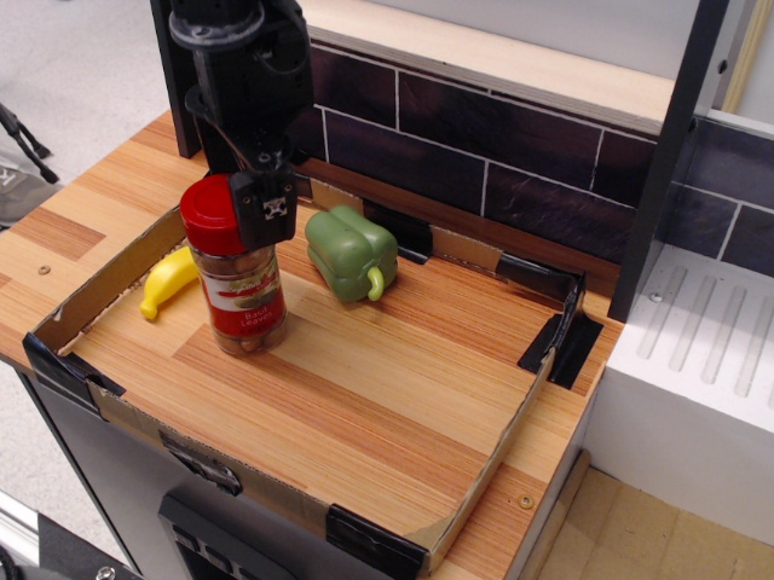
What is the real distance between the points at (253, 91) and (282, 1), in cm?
4.0
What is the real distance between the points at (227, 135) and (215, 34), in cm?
4.6
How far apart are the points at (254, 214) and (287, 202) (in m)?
0.016
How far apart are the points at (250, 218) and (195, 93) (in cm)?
7.9
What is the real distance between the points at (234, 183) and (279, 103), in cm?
4.2
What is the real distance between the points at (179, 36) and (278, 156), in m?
0.062
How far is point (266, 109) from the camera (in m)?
0.334
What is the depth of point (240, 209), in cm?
33.5
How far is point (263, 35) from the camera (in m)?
0.306
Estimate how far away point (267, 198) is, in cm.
32.8
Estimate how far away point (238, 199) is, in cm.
33.0
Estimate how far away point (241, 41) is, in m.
0.298
